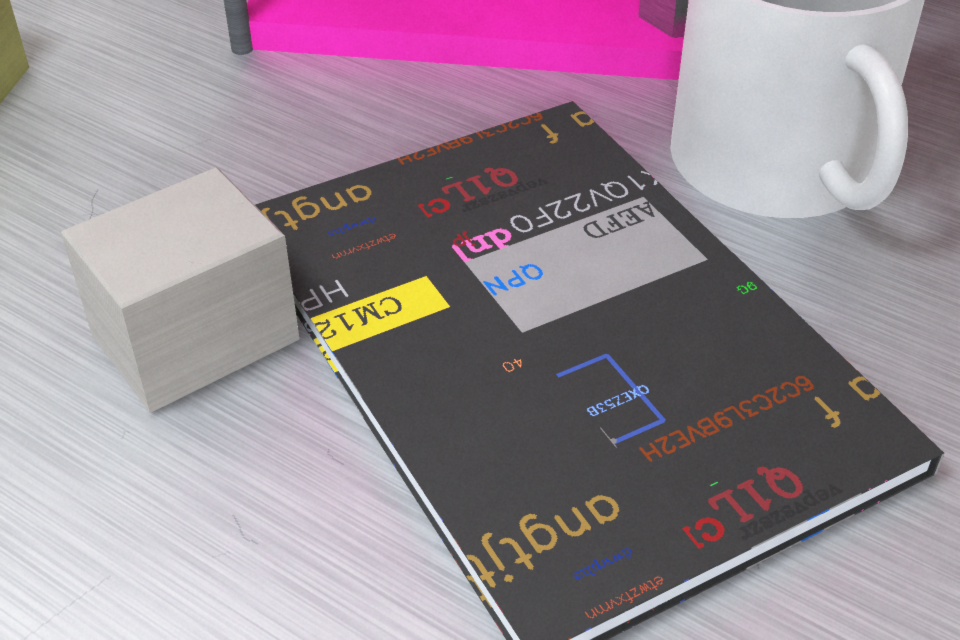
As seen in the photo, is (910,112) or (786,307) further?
(910,112)

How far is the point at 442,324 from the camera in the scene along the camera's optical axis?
440 millimetres

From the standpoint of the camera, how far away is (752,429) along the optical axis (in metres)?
0.405

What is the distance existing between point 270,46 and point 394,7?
6.0cm

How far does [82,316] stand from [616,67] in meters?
0.257

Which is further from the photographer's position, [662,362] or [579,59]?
[579,59]

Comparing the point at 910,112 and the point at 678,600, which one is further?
the point at 910,112

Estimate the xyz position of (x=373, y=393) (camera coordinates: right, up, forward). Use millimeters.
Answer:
(-35, -24, 417)

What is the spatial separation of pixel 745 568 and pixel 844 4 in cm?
25.3

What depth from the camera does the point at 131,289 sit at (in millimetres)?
396

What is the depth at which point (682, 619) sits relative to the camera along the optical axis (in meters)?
0.368

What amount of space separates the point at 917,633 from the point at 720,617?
5.6 cm

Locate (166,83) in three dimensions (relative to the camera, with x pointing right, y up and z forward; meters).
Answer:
(-0.140, 0.106, 0.567)

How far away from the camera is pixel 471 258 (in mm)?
465

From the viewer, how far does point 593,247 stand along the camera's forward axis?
1.540 feet

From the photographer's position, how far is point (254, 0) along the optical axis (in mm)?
590

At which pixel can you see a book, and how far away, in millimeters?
[581, 375], 423 millimeters

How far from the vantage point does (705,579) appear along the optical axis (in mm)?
376
